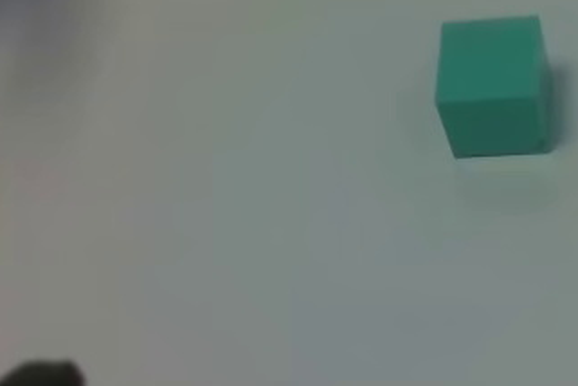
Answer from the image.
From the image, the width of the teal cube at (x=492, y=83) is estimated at 4.4 cm.
